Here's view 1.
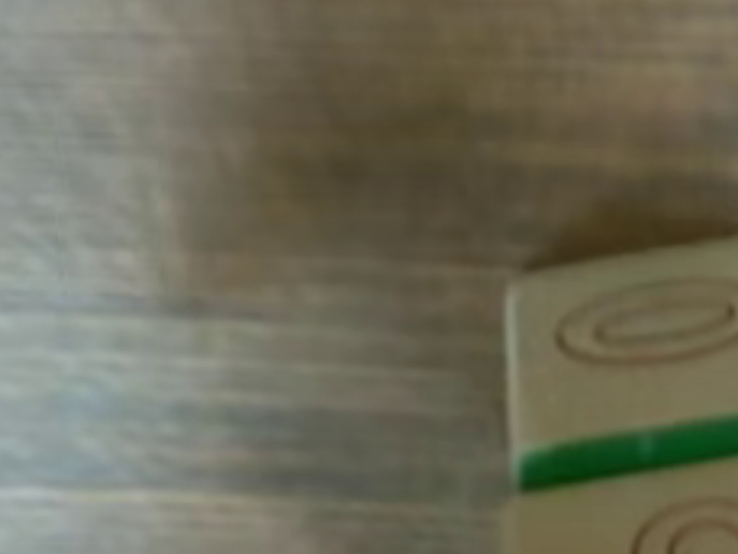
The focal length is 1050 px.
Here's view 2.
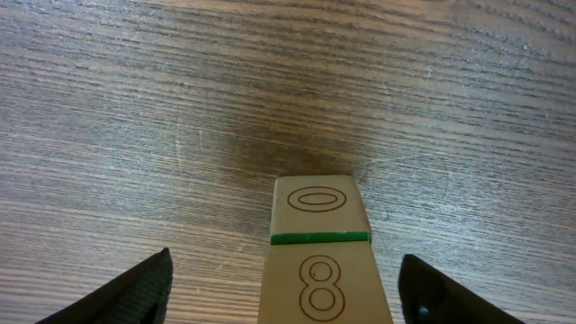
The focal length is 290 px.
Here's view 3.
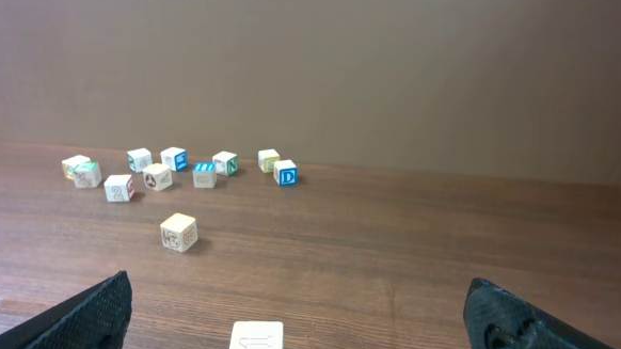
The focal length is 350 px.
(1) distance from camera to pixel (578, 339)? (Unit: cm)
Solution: Roughly 6.4 cm.
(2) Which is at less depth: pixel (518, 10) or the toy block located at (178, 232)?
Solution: The toy block located at (178, 232).
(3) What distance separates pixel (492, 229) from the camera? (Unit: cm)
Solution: Roughly 47.2 cm.
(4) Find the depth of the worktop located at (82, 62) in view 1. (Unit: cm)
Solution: Roughly 10.6 cm.
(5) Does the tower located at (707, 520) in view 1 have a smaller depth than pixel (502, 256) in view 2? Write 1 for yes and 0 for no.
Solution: 1
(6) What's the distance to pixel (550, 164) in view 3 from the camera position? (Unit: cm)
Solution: Roughly 60.9 cm.
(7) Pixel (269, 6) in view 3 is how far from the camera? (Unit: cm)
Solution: Roughly 53.3 cm.
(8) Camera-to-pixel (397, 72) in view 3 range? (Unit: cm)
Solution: Roughly 56.2 cm.
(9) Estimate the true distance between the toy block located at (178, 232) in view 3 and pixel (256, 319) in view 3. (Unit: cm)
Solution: Roughly 13.8 cm.
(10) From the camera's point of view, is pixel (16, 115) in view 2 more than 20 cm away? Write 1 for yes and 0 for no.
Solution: 0
